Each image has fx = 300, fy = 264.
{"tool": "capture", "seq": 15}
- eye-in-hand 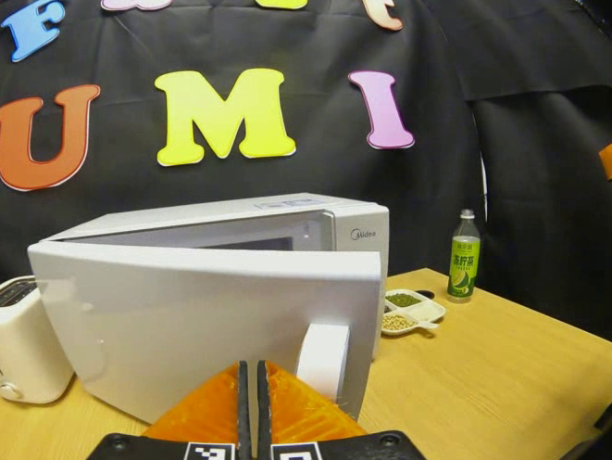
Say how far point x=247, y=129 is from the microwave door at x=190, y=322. approx 25.5 inches
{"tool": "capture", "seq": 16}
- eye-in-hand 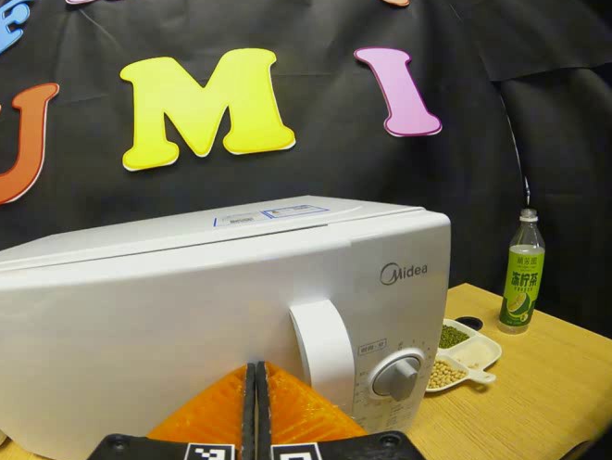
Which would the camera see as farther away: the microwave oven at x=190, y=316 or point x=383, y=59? Point x=383, y=59 is the farther one.
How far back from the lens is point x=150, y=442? About 2.3 inches from the camera.
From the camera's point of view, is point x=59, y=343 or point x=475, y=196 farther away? Farther: point x=475, y=196
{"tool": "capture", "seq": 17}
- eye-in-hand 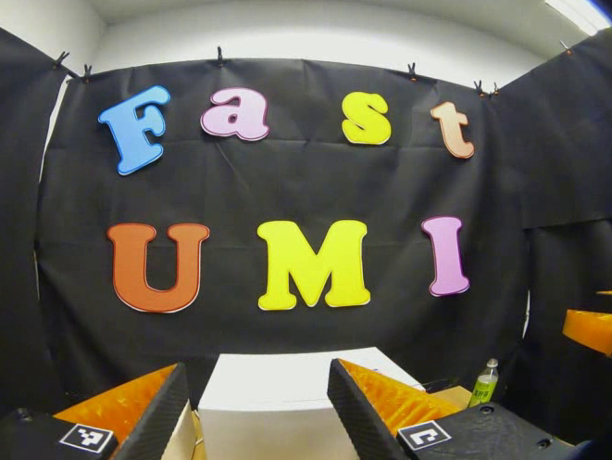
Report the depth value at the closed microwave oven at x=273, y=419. Maybe 14.5 inches.
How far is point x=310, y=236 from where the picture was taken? Somewhere near 34.4 inches.
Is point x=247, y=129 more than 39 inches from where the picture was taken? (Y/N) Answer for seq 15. N
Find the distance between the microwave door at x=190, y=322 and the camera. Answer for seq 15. It's 6.0 inches away.
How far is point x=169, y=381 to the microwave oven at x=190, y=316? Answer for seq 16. I get 1.8 inches.
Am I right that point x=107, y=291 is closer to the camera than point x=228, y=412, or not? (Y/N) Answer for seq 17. N
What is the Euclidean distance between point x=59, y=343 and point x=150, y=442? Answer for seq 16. Roughly 3.6 inches.
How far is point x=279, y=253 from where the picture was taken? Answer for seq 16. Its depth is about 5.2 inches.
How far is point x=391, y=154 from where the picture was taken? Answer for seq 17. It's 38.2 inches away.
